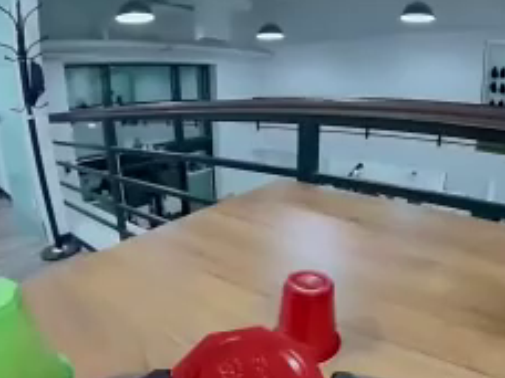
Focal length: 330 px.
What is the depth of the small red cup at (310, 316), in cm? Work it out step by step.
Physical span ≈ 5.3 cm
Edge pixels: (280, 316), (335, 316)
Apparent span = 335 - 280 = 55 px
Depth = focal length · physical span / apparent span = 330 · 5.3 / 55 = 31.8 cm
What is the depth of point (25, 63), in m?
1.763
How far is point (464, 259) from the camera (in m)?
0.482
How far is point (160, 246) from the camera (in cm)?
56.2
